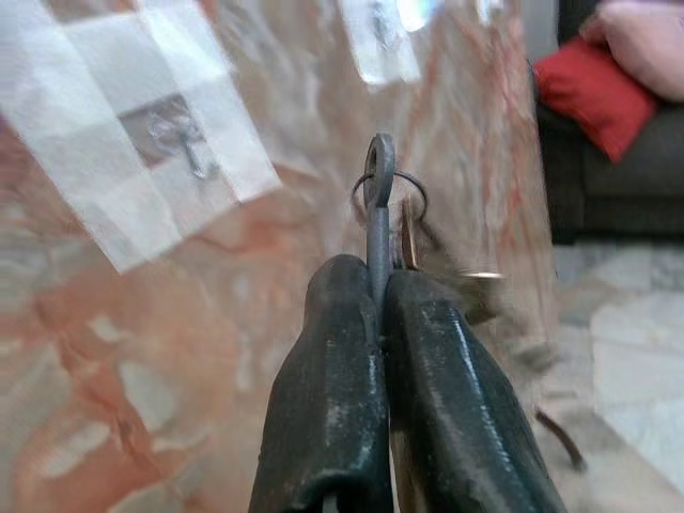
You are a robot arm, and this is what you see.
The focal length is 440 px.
The distance between the lens and the point at (247,258) is 0.22 m.
From where the picture was taken, the point at (452,375) is about 0.06 m away.
The distance from the camera to the point at (465,358) is 0.06 m.
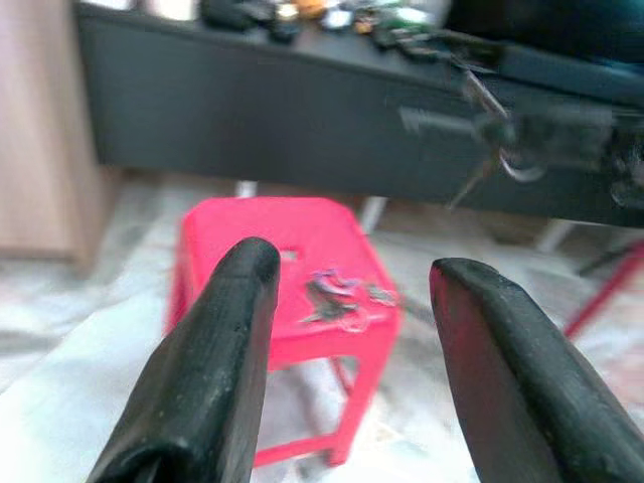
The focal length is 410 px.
The distance between the lens and the point at (306,455) is 0.80 m.
From where the picture was taken, the point at (569,346) is about 0.06 m away.
The distance from the camera to the point at (28,81) is 0.63 m.
